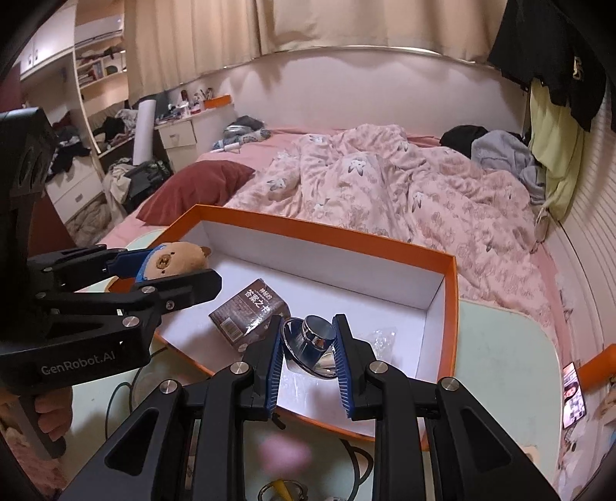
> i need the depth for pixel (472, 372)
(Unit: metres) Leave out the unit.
0.143
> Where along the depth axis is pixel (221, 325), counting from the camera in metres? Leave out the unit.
0.169
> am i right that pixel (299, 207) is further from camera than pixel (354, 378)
Yes.
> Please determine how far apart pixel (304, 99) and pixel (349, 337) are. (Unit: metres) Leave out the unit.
1.527
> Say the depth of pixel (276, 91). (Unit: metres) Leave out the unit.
1.231
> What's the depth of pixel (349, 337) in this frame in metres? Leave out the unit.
0.093
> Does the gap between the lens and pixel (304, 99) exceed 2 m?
No.
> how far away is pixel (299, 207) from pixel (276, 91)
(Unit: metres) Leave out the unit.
1.061
